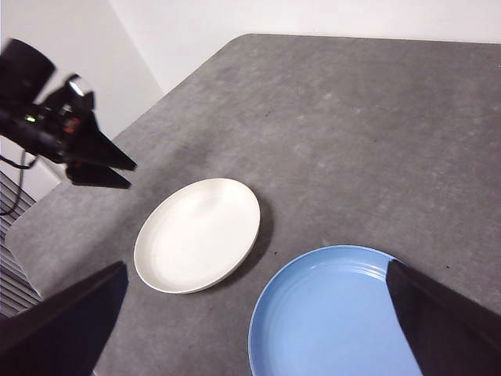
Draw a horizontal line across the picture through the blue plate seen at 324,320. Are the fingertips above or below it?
above
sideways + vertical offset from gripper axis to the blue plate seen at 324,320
right by 74 mm, down by 205 mm
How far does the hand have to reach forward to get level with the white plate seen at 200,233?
370 mm
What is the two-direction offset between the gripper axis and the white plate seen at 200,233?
left by 85 mm, down by 187 mm
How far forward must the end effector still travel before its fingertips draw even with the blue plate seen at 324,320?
204 mm
